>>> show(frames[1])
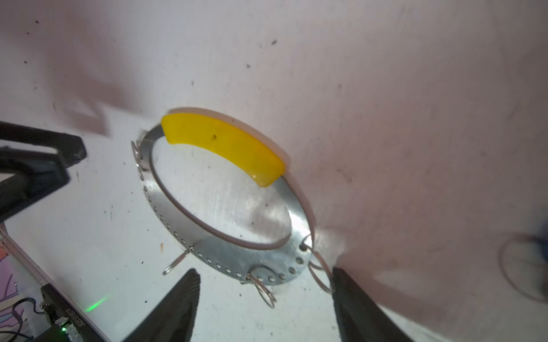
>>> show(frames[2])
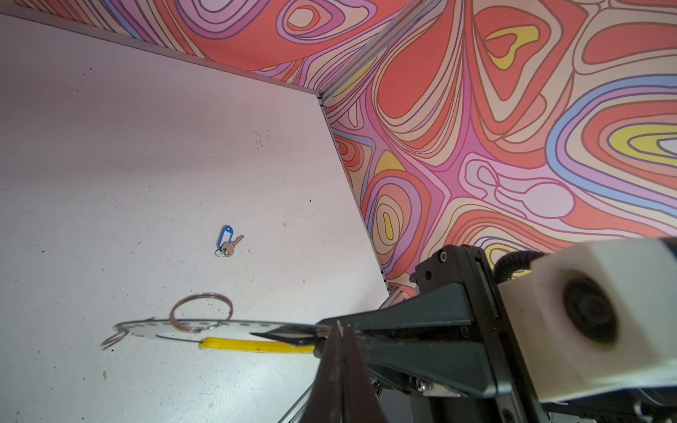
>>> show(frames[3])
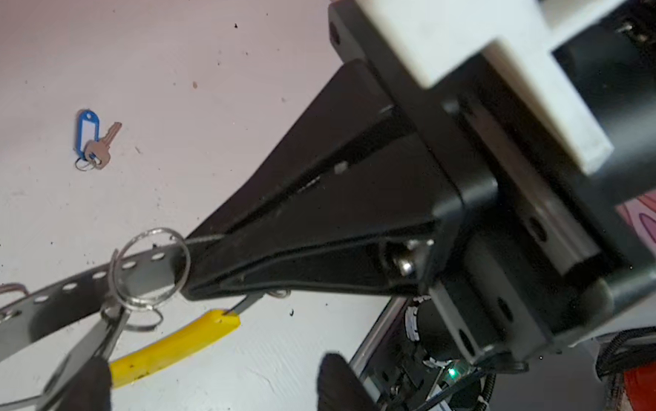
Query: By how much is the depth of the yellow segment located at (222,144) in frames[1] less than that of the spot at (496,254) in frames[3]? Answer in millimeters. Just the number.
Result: 40
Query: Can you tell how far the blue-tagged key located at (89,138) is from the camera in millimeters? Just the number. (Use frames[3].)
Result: 443
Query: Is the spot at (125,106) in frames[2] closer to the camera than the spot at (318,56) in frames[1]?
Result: no
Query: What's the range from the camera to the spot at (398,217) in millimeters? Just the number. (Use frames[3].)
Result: 129
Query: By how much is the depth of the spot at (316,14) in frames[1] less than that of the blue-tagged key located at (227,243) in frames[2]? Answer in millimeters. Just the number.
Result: 390
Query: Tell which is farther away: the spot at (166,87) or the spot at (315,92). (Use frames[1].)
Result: spot at (166,87)
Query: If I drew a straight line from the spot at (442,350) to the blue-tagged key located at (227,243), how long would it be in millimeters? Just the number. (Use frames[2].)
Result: 442
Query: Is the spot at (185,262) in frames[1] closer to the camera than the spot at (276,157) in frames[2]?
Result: yes
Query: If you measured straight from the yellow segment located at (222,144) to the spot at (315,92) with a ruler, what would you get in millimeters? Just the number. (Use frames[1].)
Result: 54
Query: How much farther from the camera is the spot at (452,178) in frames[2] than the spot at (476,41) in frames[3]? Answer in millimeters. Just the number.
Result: 610
